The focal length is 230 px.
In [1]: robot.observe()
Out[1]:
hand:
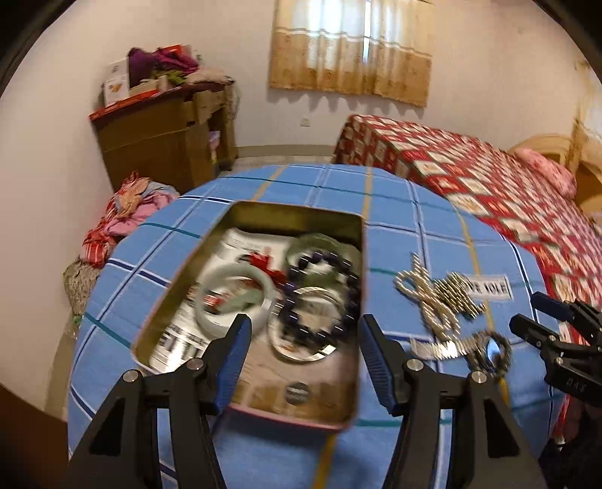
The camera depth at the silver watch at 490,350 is 15 centimetres.
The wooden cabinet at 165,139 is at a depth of 85 centimetres.
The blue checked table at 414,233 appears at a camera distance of 28 centimetres.
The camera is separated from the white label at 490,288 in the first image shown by 21 centimetres.
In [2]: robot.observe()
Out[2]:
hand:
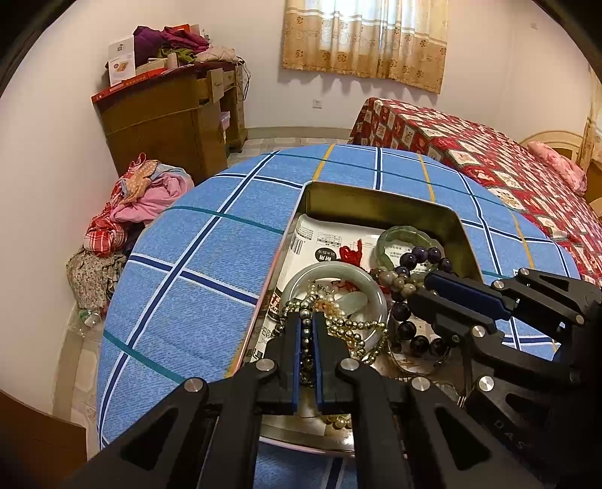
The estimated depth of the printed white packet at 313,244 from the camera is 20 centimetres.
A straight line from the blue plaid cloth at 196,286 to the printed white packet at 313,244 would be 10 centimetres long.
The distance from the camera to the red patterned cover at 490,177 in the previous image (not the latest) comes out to 54 centimetres.
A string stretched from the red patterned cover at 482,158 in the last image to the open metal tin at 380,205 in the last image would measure 56 centimetres.
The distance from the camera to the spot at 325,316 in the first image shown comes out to 20 centimetres.
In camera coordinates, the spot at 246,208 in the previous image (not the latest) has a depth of 25 centimetres.
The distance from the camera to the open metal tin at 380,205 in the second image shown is 20 centimetres.
